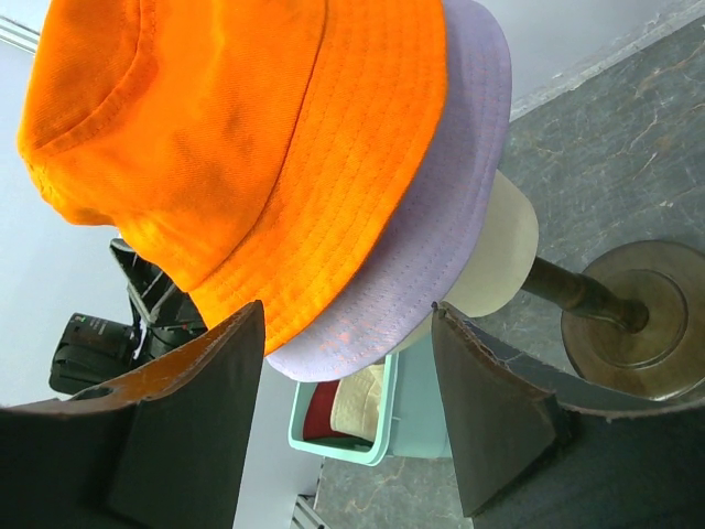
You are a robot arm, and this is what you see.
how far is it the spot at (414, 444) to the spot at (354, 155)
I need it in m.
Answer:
0.415
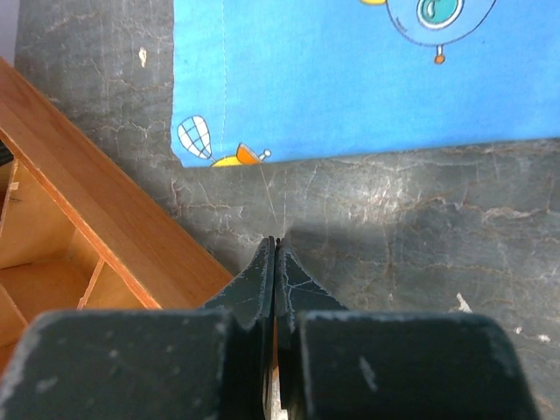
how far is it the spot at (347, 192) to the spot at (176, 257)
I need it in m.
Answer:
0.085
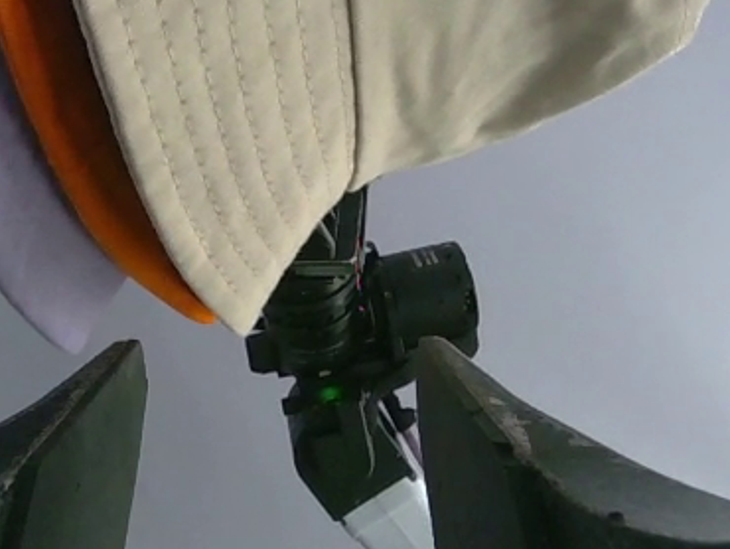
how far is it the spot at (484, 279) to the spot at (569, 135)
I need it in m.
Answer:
0.177
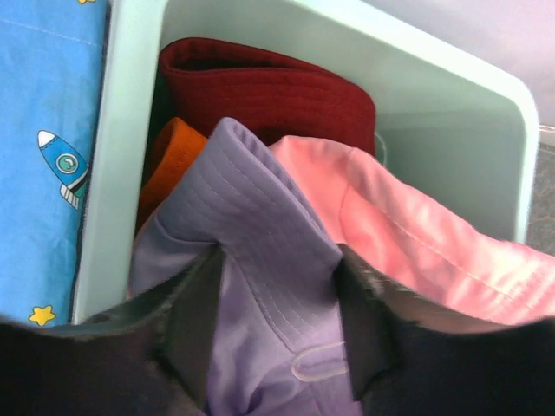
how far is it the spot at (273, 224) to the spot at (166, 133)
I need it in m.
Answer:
0.069
